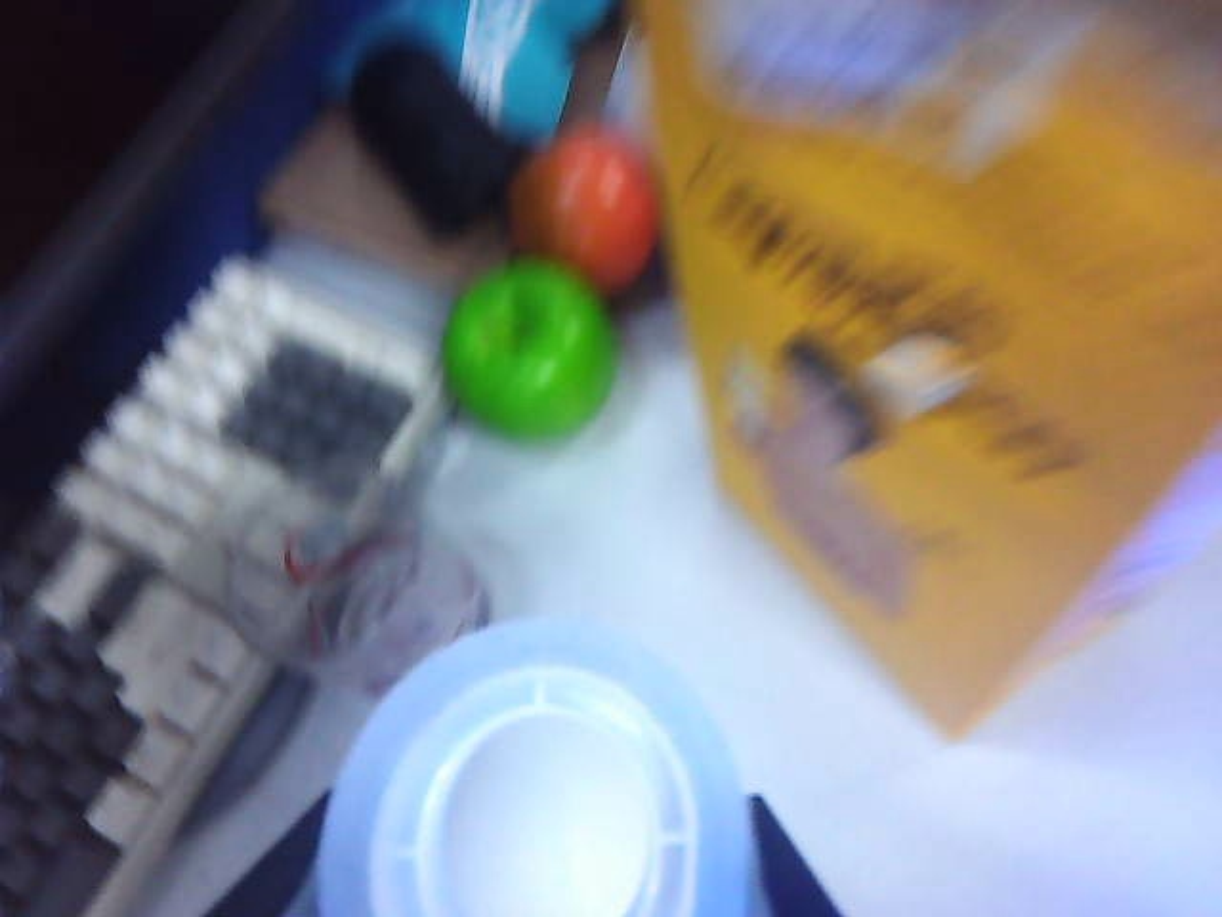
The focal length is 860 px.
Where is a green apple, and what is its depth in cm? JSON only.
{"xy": [531, 354], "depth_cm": 37.8}
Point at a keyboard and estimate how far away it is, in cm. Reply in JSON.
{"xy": [134, 679], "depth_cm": 37.0}
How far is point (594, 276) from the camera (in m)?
0.416
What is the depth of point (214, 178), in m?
0.475
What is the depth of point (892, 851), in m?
0.328
